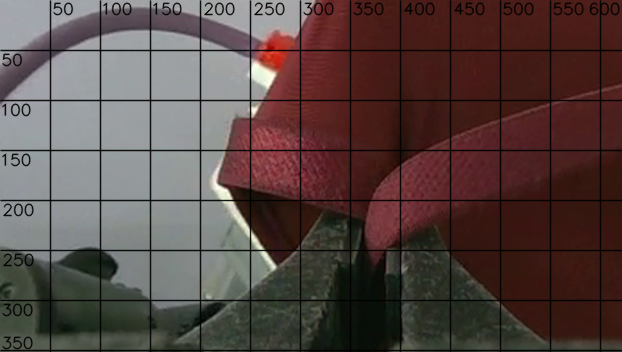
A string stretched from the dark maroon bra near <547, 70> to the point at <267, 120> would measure 6.2 cm.
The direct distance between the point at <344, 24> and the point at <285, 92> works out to 1.7 cm.
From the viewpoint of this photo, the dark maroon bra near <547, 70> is 15.6 cm away.
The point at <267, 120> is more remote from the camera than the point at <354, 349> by 3.7 cm.
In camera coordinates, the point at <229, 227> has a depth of 72.4 cm.
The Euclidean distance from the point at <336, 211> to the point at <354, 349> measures 3.3 cm.
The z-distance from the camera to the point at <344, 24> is 14.1 cm.
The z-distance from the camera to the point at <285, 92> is 13.8 cm.
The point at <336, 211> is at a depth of 12.7 cm.
